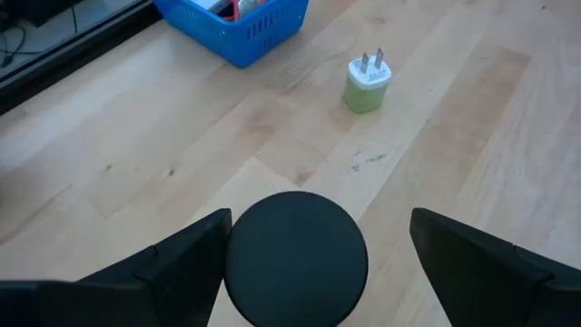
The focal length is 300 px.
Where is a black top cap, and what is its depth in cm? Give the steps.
Location: (295, 259)
Opposite edges: (225, 259), (367, 259)
Apparent size = 367 - 225 = 142 px
Actual size ≈ 4.3 cm
Distance = focal length * actual size / apparent size = 300 * 4.3 / 142 = 9.1 cm
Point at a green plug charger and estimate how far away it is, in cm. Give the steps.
Location: (367, 84)
Opposite edges: (362, 112), (373, 54)
Apparent size = sqrt((373 - 362)^2 + (112 - 54)^2) = 59 px
Actual size ≈ 4.6 cm
Distance = focal length * actual size / apparent size = 300 * 4.6 / 59 = 23.4 cm
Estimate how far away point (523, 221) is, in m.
0.198
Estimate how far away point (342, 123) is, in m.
0.245
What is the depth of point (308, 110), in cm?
25.4
